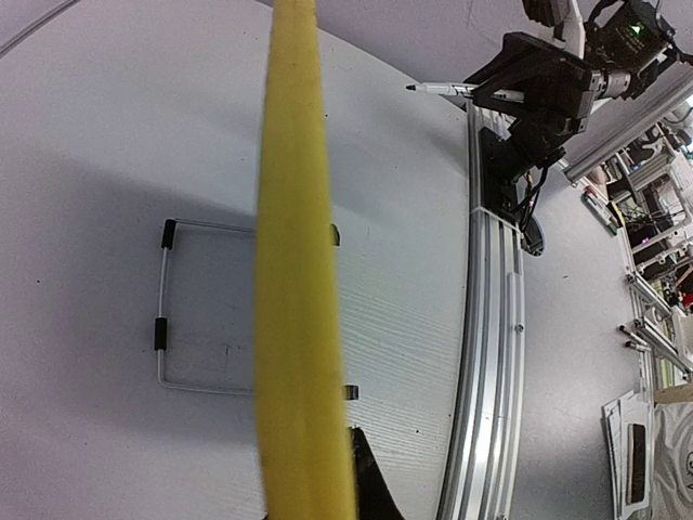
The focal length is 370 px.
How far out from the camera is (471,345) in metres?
0.407

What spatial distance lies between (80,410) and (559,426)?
0.549 m

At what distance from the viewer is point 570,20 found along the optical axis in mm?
217

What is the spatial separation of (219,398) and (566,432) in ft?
1.499

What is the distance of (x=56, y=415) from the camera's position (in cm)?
21.4

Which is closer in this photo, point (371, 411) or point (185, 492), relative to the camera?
point (185, 492)

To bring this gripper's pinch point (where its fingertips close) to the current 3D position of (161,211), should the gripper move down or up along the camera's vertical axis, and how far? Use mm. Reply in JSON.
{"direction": "up", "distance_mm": 92}

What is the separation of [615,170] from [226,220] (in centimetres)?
170.9

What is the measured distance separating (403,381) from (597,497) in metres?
0.413

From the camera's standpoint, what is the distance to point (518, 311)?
0.452 meters

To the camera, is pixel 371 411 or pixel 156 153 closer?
pixel 371 411

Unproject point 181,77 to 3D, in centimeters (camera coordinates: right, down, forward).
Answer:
(-19.9, -22.4, 40.5)

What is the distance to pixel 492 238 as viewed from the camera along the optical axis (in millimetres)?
495

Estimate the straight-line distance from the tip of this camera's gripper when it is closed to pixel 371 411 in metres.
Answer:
0.255

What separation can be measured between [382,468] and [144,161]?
38.5 cm

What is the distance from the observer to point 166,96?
1.259ft

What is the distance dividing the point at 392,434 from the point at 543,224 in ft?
1.506

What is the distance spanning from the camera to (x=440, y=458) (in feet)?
1.089

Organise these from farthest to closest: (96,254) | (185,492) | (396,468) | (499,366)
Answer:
(499,366) > (396,468) > (96,254) > (185,492)

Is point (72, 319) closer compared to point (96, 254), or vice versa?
point (72, 319)

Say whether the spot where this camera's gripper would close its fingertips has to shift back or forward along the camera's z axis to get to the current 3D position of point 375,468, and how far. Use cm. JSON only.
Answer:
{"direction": "back", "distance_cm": 2.3}

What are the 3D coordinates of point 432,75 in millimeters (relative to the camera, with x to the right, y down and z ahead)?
(184, -343, 640)

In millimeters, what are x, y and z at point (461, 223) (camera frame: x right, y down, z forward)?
(174, -42, 496)

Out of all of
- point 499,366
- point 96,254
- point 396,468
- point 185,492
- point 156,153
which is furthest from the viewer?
point 499,366

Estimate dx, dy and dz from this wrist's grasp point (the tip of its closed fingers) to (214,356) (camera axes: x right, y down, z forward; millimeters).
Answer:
(-104, 36, 199)

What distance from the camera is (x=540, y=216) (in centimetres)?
58.9

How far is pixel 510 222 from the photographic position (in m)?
0.530
